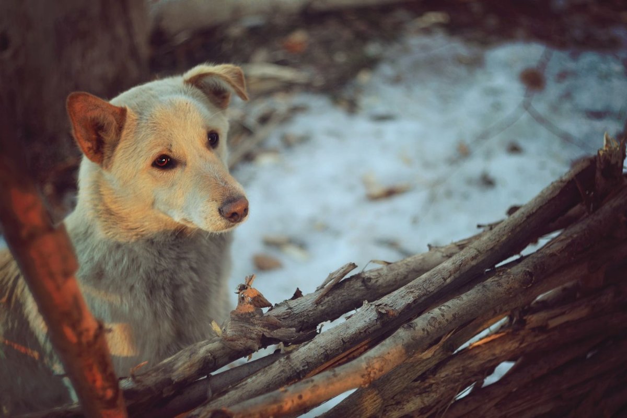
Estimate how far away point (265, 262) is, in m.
1.426
